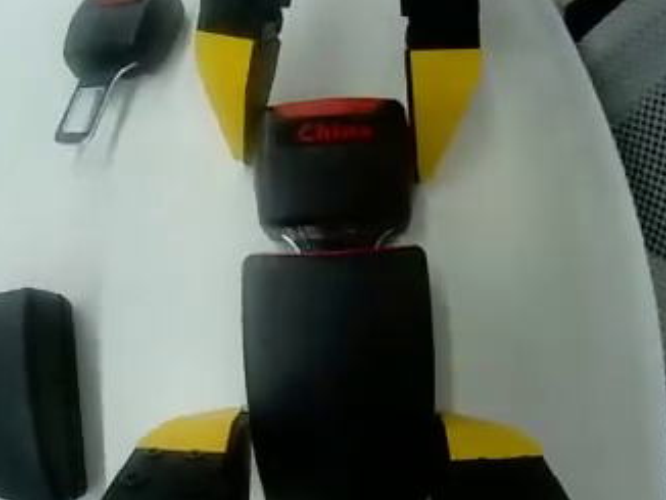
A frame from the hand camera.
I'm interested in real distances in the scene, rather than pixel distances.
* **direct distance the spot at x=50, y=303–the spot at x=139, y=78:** 110 mm.
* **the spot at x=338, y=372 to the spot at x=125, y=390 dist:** 83 mm.
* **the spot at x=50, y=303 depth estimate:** 128 mm.
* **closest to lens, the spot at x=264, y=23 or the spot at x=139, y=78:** The spot at x=264, y=23.
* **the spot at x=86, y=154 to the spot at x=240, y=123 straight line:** 80 mm.
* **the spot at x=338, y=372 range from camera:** 102 mm.
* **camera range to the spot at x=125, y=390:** 135 mm.
